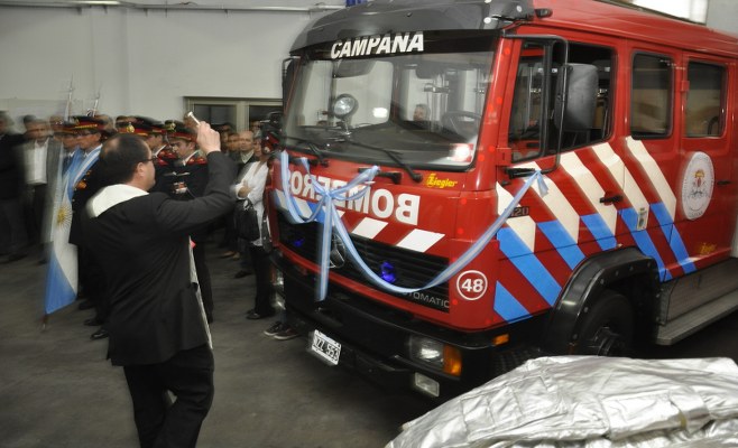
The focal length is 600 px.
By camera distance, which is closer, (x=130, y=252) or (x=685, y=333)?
(x=130, y=252)

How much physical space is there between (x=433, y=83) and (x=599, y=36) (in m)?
0.91

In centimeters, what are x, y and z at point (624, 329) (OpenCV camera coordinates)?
(153, 63, 357)

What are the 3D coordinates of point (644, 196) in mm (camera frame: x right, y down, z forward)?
(1671, -167, 3623)

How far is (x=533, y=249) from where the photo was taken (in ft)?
9.93

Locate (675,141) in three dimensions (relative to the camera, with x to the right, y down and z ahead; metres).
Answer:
(1.96, -0.53, 3.81)

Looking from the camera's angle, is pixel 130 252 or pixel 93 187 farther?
pixel 93 187

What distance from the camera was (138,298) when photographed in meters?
2.61

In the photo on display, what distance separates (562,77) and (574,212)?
740 millimetres

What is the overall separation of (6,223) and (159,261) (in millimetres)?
6629

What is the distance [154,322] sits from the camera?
2.60 metres

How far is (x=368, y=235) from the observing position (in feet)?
10.4

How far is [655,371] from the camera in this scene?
2102 millimetres

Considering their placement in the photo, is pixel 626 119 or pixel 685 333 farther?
pixel 685 333

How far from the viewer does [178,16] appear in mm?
10203

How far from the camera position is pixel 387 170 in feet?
10.1

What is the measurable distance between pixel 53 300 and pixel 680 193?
4911 mm

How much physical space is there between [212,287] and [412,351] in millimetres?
4164

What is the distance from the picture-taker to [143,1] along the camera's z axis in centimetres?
1016

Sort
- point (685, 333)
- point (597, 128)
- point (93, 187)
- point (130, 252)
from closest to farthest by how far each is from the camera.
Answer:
point (130, 252) → point (597, 128) → point (685, 333) → point (93, 187)

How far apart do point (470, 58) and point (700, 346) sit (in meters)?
3.35

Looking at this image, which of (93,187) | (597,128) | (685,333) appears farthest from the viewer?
(93,187)

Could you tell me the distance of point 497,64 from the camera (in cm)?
280
